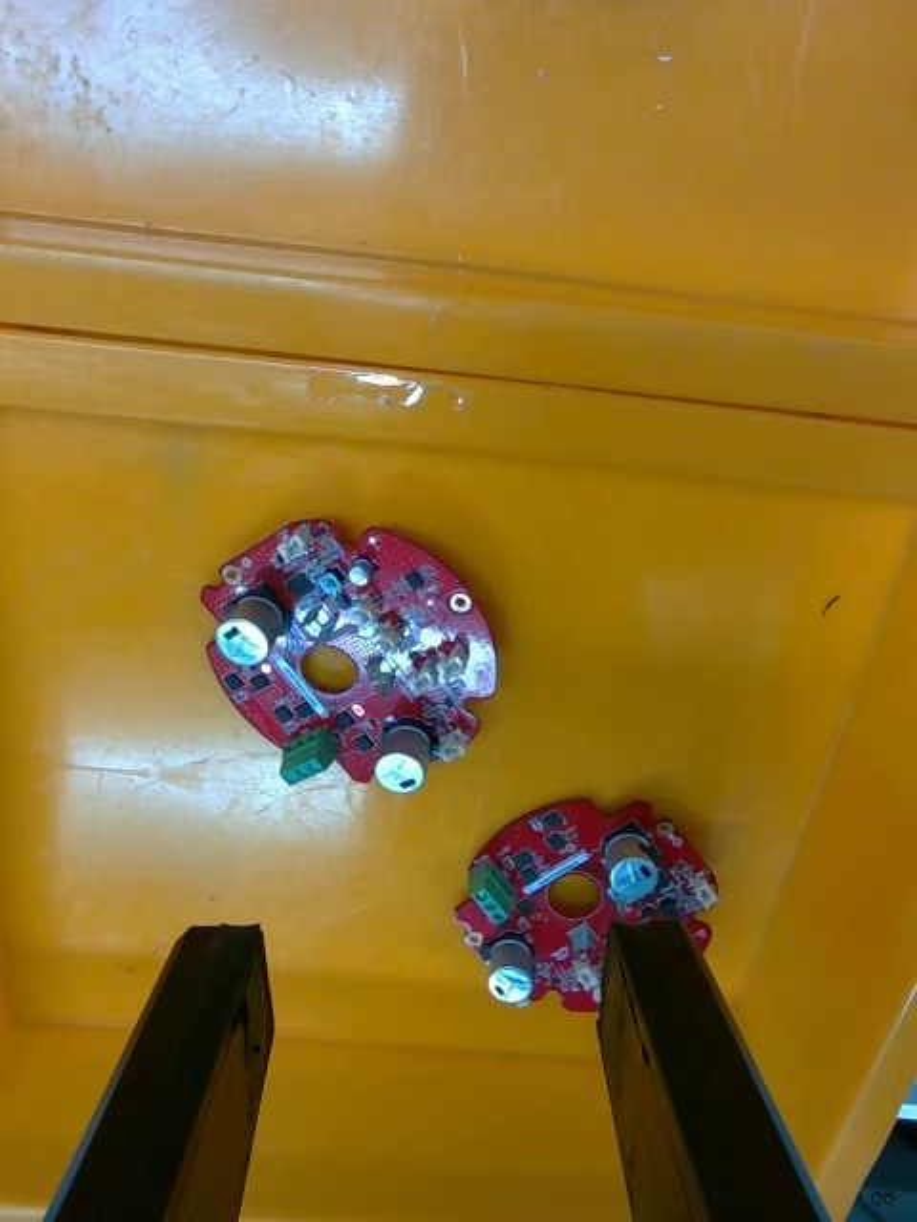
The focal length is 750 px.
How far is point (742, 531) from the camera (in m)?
0.226
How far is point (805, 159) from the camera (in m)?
0.188
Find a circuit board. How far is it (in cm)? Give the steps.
Location: (533, 854)
Edges: (482, 956), (686, 842)
Apparent span = sqrt((686 - 482)^2 + (956 - 842)^2) = 234 px
Physical span ≈ 8.8 cm
Distance from the camera = focal length * physical span / apparent span = 750 * 8.8 / 234 = 28.2 cm
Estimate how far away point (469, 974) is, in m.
0.299
